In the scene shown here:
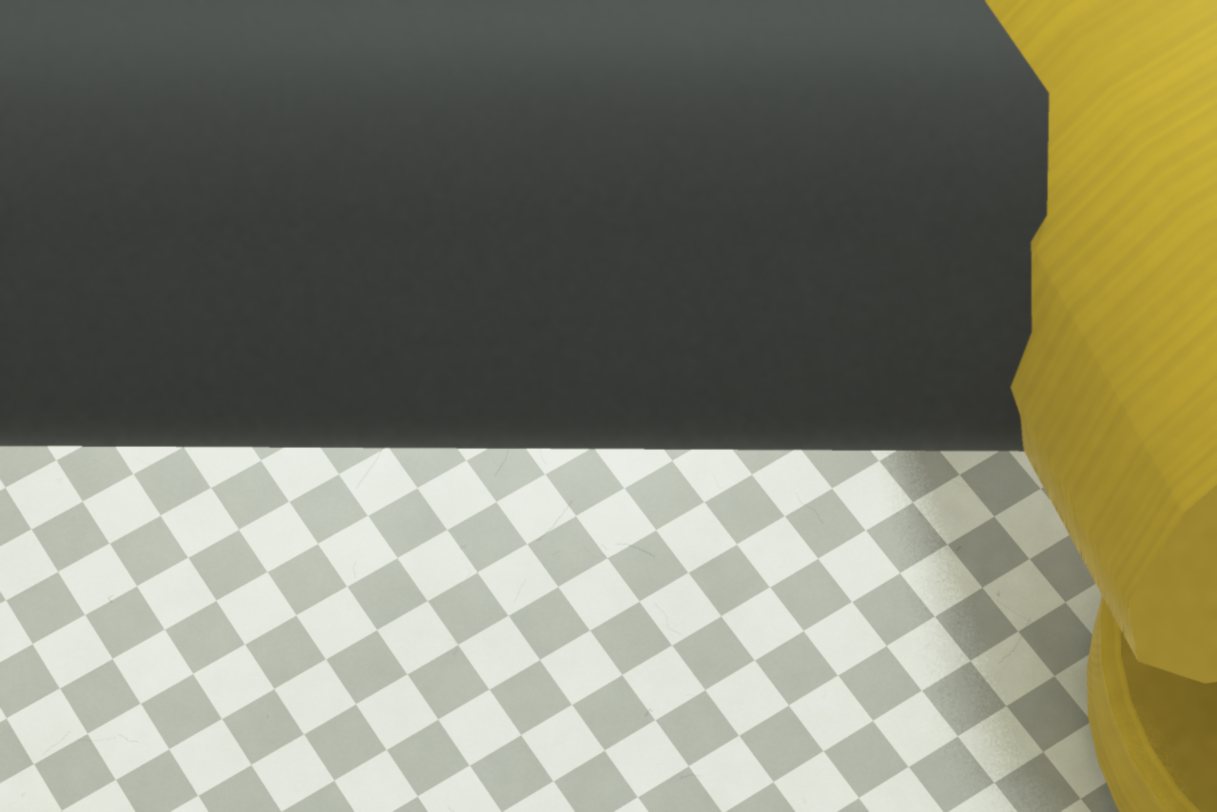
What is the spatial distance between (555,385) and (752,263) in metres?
0.040

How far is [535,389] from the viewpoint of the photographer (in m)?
0.469

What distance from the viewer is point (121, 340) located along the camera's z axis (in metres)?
0.473

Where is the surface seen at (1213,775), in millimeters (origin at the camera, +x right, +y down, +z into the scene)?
(135, 83, 658)

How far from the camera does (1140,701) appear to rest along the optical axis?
0.668m

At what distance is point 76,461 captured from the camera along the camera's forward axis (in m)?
0.747

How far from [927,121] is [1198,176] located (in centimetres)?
4.4

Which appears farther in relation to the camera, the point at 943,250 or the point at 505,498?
the point at 505,498

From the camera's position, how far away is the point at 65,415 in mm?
488

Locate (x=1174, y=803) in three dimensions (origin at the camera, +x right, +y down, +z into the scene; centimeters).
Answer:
(12.7, 8.9, 65.7)

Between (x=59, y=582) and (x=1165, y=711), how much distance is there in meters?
0.271

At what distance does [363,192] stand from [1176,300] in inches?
4.98

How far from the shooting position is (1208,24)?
16.90 inches

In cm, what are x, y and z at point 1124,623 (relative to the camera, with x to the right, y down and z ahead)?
(7.9, 3.3, 45.1)

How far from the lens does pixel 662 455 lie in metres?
0.745

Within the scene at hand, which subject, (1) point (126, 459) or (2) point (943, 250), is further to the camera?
(1) point (126, 459)

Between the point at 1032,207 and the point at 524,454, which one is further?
the point at 524,454

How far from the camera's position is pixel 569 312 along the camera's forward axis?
0.457m

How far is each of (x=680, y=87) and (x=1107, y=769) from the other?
0.955ft

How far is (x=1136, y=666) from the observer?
2.206 ft
